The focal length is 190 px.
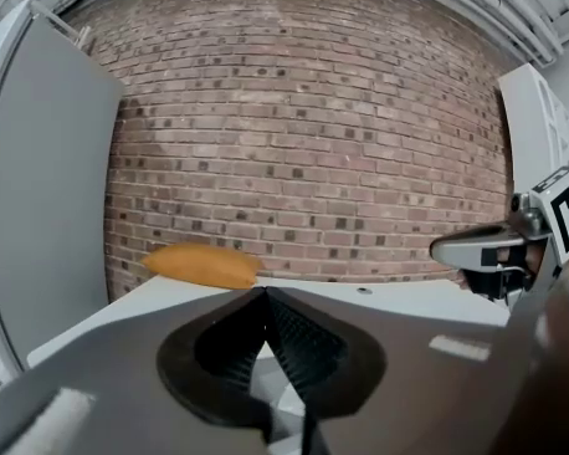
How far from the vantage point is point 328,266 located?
0.748 meters

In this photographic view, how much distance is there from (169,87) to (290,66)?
0.537 m

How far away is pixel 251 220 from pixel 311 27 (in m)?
0.933

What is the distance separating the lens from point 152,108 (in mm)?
592

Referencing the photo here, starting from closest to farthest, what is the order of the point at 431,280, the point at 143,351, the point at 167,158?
the point at 143,351
the point at 167,158
the point at 431,280

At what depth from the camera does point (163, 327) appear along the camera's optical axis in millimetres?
54

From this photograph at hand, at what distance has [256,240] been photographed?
0.711m

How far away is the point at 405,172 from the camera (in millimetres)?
711

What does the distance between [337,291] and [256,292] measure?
0.634 m

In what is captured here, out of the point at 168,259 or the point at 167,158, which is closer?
the point at 168,259

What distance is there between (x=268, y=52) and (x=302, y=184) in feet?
1.964

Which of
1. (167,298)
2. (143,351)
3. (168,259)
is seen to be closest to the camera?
(143,351)

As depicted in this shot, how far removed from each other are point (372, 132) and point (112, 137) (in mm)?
1166

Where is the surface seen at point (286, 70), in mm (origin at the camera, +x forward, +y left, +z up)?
(610, -21, 642)

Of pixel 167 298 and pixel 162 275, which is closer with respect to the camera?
pixel 167 298

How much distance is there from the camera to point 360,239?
2.426 ft

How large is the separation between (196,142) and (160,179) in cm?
21.5

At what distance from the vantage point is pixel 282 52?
59.4 centimetres

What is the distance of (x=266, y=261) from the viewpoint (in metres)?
0.727

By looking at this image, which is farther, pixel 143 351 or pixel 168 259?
pixel 168 259

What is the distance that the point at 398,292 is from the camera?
2.206ft

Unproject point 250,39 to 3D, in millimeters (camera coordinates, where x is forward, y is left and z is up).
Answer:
(571, 135, 826)

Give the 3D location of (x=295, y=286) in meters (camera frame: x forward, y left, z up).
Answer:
(0.682, -0.039, -0.215)
